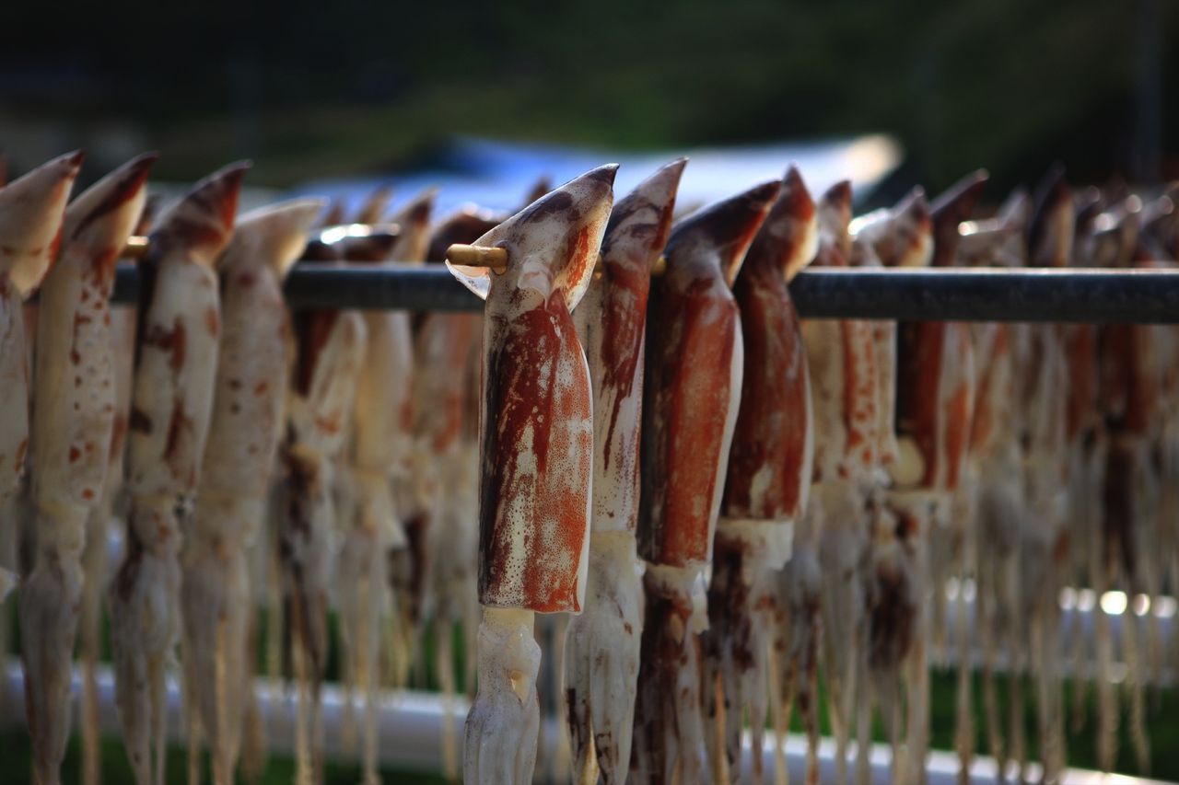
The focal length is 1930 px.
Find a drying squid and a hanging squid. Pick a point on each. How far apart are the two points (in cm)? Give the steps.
Drying squid: at (533, 458), depth ≈ 106.5 cm
Hanging squid: at (759, 479), depth ≈ 122.4 cm
Offset across the image ≈ 14.0 cm
Depth offset = 122.4 − 106.5 = 15.9 cm
Total distance = √(offset across the image² + depth offset²) = √(14.0² + 15.9²) = 21.2 cm
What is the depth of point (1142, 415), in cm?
164.2
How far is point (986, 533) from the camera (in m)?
1.624
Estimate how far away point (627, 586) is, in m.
1.148
